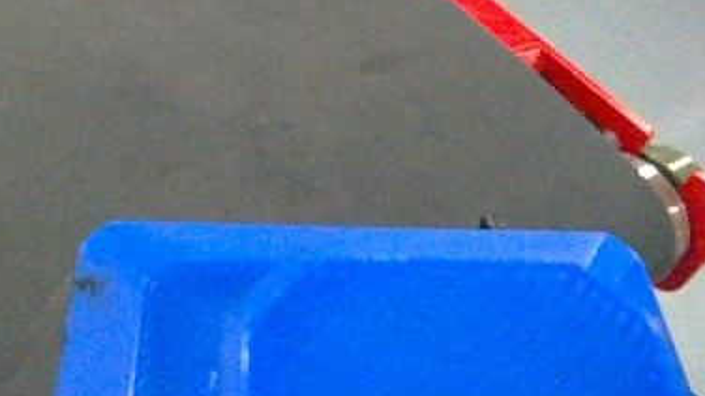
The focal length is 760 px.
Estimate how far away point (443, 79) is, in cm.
53.4
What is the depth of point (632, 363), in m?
0.062
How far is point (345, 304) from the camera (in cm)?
6.6
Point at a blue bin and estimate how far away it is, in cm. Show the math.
Pixel: (385, 370)
Edges: (60, 372), (681, 372)
Apparent size = 681 − 60 = 621 px
Actual size ≈ 5.3 cm
Depth = focal length × actual size ÷ apparent size = 760 × 5.3 ÷ 621 = 6.5 cm
